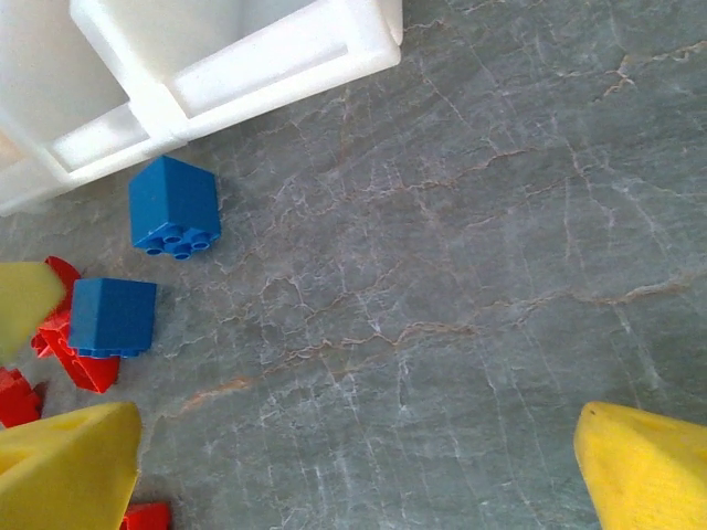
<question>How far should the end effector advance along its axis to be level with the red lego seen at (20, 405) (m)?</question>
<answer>0.158 m</answer>
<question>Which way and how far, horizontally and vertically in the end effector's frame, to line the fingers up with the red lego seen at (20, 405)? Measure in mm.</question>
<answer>239 mm to the left, 151 mm down</answer>
